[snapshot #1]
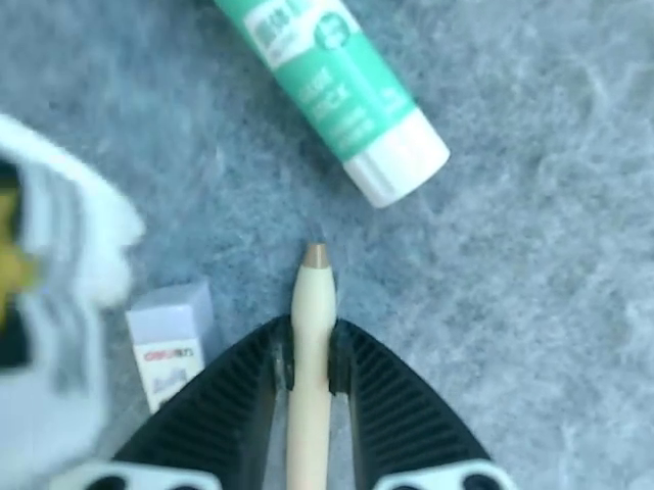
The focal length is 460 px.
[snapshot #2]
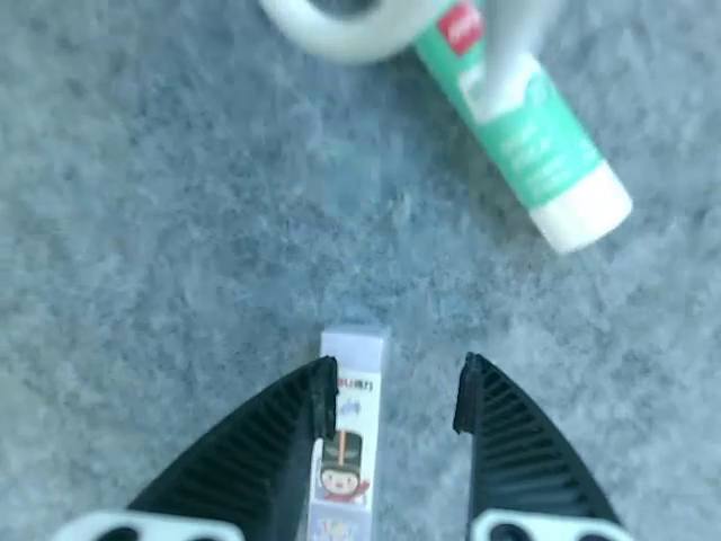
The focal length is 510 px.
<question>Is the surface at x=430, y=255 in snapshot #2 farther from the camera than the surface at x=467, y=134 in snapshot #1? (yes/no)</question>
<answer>Yes</answer>
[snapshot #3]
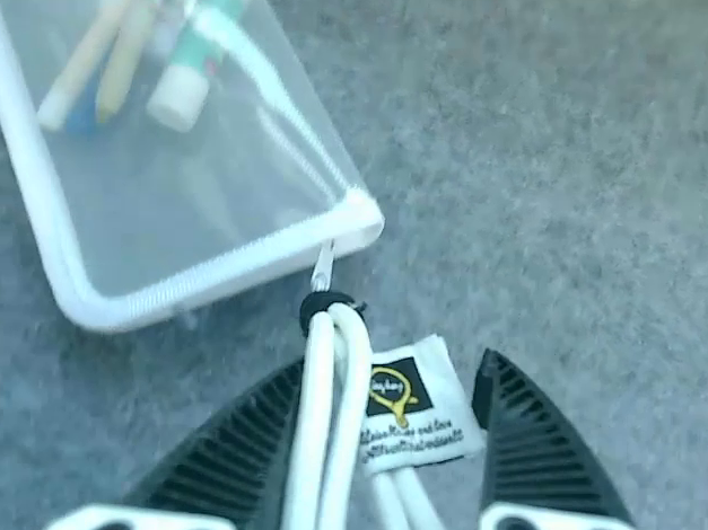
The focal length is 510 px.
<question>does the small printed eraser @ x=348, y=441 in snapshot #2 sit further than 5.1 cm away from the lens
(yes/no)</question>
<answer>Yes</answer>
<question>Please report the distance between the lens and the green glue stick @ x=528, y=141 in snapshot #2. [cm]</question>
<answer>11.1 cm</answer>
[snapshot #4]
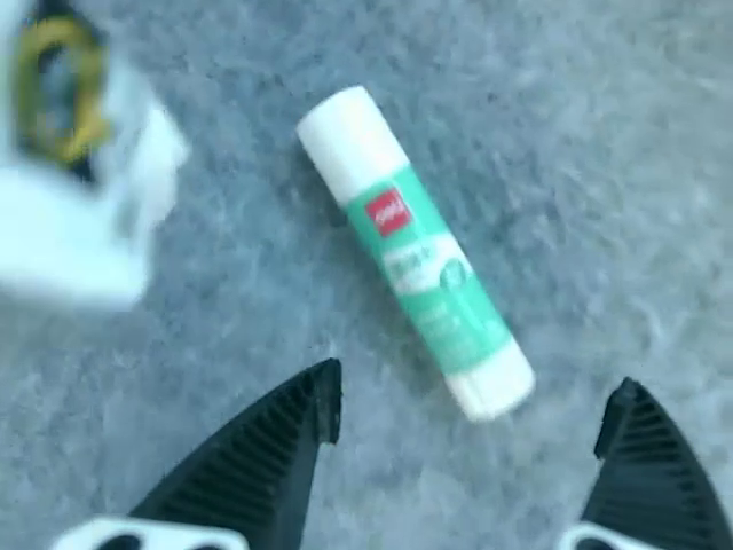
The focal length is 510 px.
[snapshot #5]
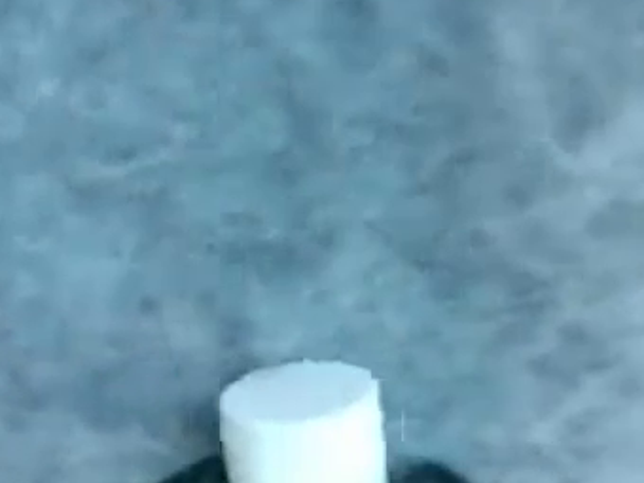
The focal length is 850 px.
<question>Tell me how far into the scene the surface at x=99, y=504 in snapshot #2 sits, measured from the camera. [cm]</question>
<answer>14.1 cm</answer>
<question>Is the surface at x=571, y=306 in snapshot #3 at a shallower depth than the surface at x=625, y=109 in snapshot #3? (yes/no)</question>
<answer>Yes</answer>
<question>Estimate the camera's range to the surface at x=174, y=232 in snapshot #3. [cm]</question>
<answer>21.7 cm</answer>
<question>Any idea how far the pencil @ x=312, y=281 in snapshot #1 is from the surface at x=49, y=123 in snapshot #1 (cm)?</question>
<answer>7.1 cm</answer>
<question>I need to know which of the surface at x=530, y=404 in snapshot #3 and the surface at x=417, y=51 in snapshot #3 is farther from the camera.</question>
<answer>The surface at x=417, y=51 in snapshot #3</answer>
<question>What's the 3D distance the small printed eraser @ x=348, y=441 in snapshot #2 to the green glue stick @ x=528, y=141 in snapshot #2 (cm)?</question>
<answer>8.1 cm</answer>
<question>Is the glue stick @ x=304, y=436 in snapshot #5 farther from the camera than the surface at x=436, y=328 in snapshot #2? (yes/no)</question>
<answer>No</answer>
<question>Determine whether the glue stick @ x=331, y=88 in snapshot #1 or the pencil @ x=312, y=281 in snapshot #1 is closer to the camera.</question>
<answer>The glue stick</answer>
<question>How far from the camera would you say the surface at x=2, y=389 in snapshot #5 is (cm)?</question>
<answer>11.4 cm</answer>
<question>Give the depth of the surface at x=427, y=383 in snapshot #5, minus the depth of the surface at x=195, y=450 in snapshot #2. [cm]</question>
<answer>2.6 cm</answer>
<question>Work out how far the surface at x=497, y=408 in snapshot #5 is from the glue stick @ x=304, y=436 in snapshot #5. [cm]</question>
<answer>3.1 cm</answer>
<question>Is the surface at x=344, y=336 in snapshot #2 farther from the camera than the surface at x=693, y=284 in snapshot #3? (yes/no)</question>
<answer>No</answer>
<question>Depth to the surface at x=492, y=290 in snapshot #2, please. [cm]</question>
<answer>13.1 cm</answer>
